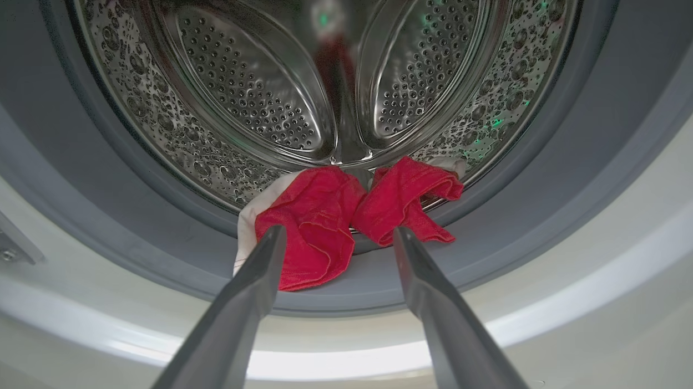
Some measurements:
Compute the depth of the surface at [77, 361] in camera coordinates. 0.193m
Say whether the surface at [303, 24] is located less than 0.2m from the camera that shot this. no
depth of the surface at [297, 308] 0.196m
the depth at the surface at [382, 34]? 0.411m
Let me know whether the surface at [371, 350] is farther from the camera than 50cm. no
